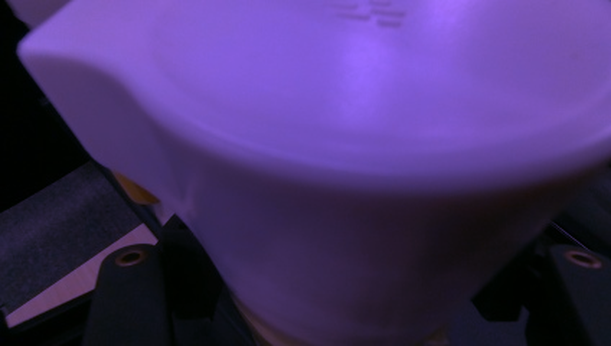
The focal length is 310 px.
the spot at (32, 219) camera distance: 1.26 metres
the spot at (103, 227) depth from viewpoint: 1.25 metres
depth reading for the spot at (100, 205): 1.32 metres
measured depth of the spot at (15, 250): 1.18 metres
